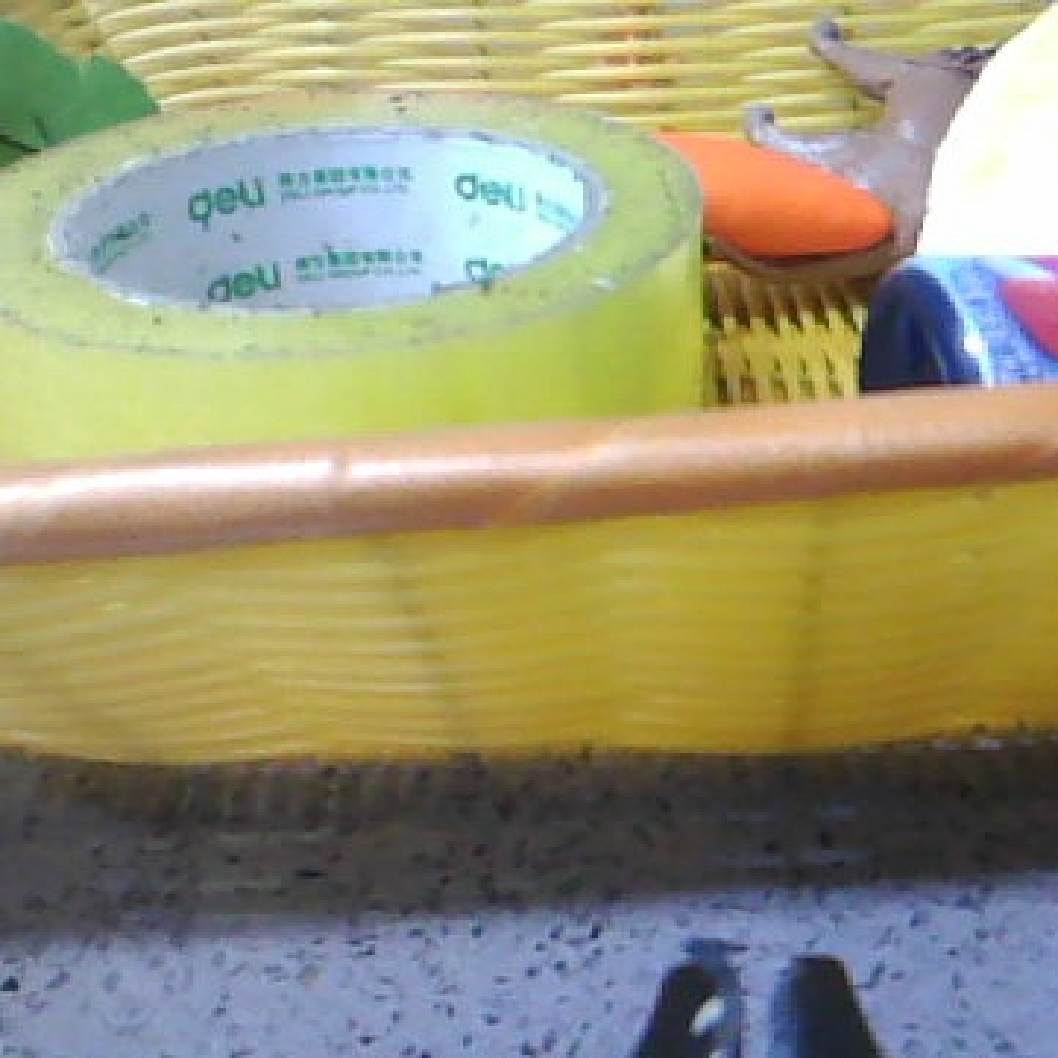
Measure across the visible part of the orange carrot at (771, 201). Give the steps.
Real size ~ 2.3 cm
Edge pixels: (756, 259), (784, 155)
Size in pixels = sqrt((784 - 756)**2 + (259 - 155)**2) = 108 px
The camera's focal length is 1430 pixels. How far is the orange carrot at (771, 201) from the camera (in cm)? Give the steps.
Depth = focal length * real size / size in pixels = 1430 * 2.3 / 108 = 30.5 cm
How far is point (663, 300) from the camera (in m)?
0.206
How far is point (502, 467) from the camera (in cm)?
12.9
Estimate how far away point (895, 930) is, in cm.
17.6
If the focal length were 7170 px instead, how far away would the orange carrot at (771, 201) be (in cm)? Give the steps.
Depth = focal length * real size / size in pixels = 7170 * 2.3 / 108 = 152.7 cm
